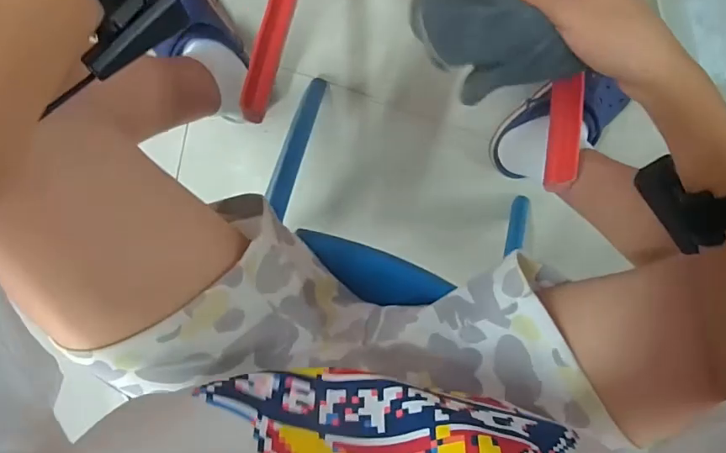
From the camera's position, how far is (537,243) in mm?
872

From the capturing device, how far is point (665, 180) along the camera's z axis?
31.0cm

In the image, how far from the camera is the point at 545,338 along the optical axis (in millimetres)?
407

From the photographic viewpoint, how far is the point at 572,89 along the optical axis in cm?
55.0

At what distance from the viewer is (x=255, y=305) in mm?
408

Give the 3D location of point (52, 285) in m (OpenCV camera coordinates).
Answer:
(-0.211, 0.039, 0.306)

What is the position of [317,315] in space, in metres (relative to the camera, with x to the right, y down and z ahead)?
(-0.041, 0.080, 0.457)

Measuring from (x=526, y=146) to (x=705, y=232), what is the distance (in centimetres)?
49.4

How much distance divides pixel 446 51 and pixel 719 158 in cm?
20.4

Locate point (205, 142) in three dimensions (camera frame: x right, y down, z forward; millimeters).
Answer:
(-248, -135, 785)

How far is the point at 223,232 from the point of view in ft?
1.347

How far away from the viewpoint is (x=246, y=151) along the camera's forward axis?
78.3cm

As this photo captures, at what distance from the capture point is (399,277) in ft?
1.725

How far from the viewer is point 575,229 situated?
2.649 feet
